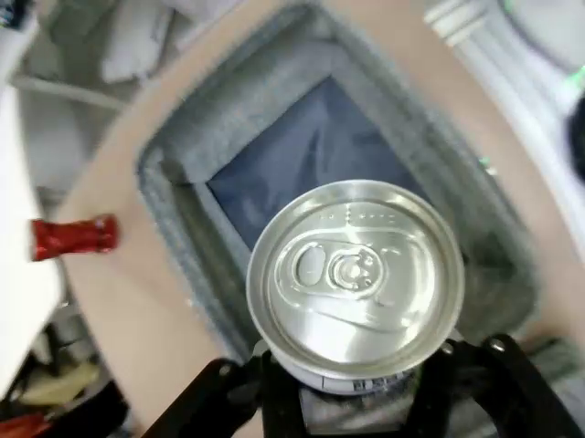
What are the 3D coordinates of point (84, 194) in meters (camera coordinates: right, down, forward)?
(-0.300, -0.042, 0.412)

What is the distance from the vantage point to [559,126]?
0.314 metres

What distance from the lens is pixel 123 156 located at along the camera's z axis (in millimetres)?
379

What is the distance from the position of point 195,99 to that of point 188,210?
10.2 cm

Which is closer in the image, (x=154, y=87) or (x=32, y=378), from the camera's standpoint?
(x=154, y=87)

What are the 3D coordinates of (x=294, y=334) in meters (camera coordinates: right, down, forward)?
(0.001, 0.032, 0.093)

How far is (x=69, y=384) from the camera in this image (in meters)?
1.487

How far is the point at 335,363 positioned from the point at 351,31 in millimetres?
206

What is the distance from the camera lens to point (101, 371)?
5.651 ft

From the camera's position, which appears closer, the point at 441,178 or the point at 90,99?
the point at 441,178

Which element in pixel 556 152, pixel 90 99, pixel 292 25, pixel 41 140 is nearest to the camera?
pixel 292 25

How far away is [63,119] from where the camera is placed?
1.617m

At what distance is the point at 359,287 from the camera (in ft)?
0.308

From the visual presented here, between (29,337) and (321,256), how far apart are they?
0.764 meters

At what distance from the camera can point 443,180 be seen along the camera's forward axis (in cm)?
24.6

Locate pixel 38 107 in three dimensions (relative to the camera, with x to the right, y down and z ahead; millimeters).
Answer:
(-1527, -703, 1485)

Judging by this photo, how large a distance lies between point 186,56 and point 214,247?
22.8 centimetres

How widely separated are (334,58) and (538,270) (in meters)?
0.231

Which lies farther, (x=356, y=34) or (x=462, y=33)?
(x=462, y=33)

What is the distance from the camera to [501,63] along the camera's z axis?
334 mm

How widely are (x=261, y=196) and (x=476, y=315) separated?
21.2cm

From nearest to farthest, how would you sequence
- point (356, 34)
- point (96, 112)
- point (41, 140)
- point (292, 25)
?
point (356, 34)
point (292, 25)
point (41, 140)
point (96, 112)

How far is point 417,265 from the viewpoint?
0.094 metres
